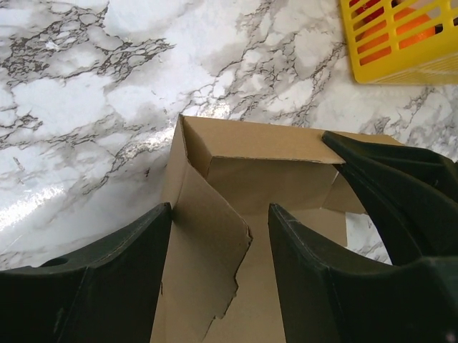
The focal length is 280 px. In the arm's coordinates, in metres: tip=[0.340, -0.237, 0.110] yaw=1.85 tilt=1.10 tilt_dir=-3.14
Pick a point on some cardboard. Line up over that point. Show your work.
Cardboard: pixel (230, 168)
Going straight down, the gripper lands at: (171, 213)
Gap right in the picture: about 0.038 m
Gap up in the picture: about 0.035 m
Picture right, in the arm's axes = (cos(yaw), sin(yaw)) = (cos(1.85), sin(1.85)) = (-0.276, 0.961)
Picture up, in the arm's axes = (-sin(yaw), cos(yaw)) = (-0.961, -0.276)
Move = gap right * picture right + gap up * picture up = 0.038 * (-0.276, 0.961) + 0.035 * (-0.961, -0.276) = (-0.044, 0.027) m
New position = tip + move = (0.340, -0.237) + (-0.044, 0.027) = (0.296, -0.210) m
Distance to move = sqrt((-0.044)^2 + 0.027^2) = 0.052 m
Lined up before moving (within 0.02 m)? 0.052 >= 0.02, so no
